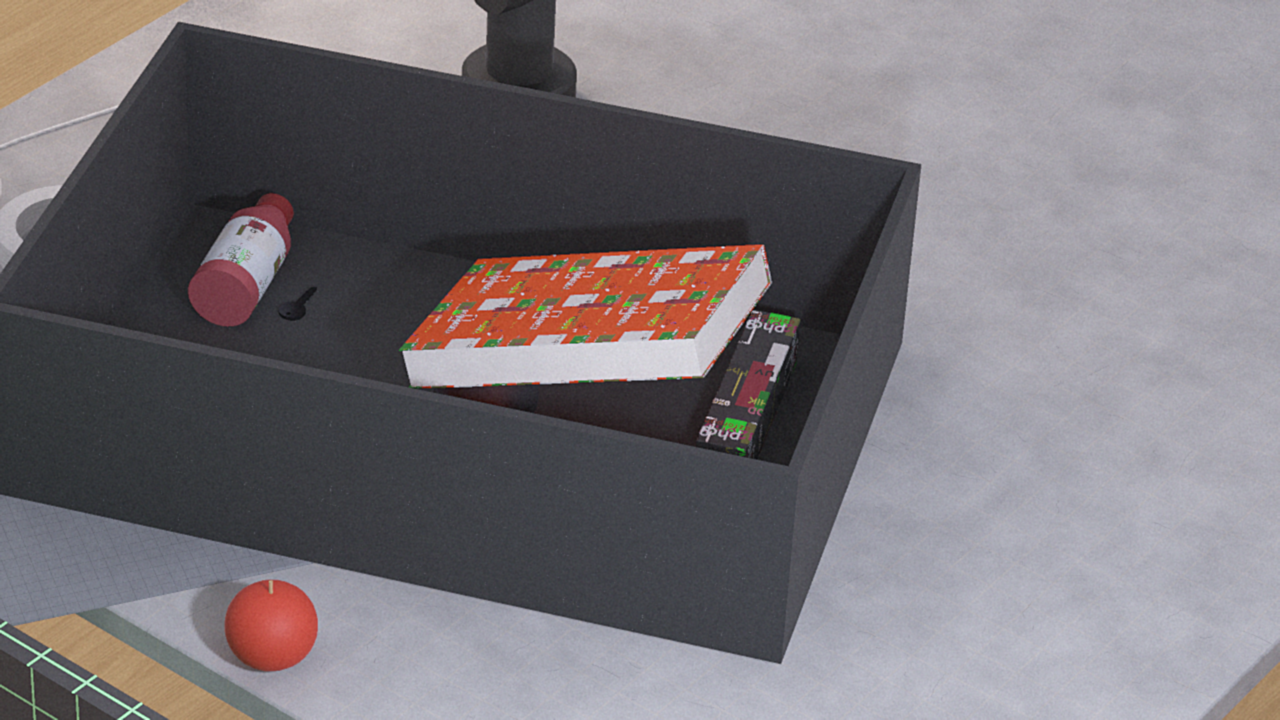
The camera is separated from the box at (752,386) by 297 cm.
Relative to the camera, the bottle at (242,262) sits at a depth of 306 cm.
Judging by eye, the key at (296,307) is 309 cm from the camera.
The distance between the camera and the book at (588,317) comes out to 287 cm.
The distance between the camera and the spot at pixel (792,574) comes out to 276 cm.
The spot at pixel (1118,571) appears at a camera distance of 290 cm.
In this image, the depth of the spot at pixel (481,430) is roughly 274 cm.
